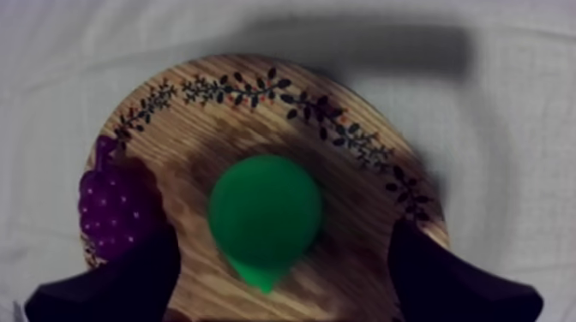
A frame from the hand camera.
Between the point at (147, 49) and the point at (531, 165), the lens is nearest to the point at (531, 165).
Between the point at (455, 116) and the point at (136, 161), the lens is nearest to the point at (455, 116).
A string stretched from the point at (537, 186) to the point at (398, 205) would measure 0.10 metres.
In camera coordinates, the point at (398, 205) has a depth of 0.19 metres.
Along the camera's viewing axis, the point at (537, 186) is 0.18 metres out.
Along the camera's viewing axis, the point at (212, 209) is 0.17 metres out.
